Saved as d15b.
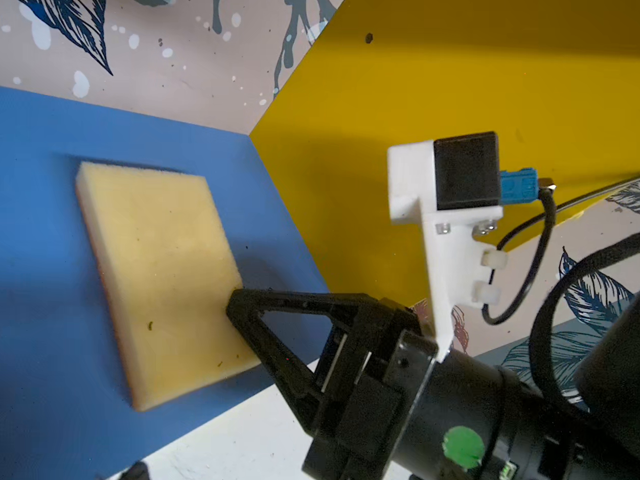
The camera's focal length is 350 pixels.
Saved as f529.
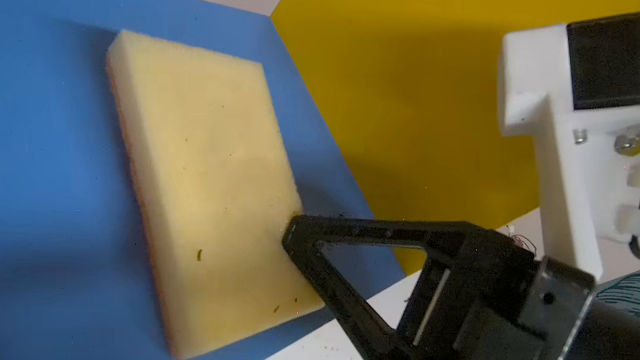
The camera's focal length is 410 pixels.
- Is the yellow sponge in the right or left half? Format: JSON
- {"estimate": "left"}
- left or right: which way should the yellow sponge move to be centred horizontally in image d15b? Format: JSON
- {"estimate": "right"}
